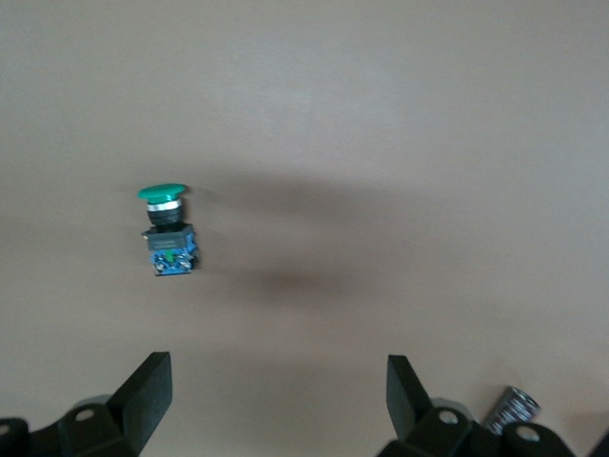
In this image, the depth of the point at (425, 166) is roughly 33.3cm.
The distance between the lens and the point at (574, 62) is 31.3cm.
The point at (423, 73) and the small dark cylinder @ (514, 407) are 34.0cm apart.
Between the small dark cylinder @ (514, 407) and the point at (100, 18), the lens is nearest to the point at (100, 18).
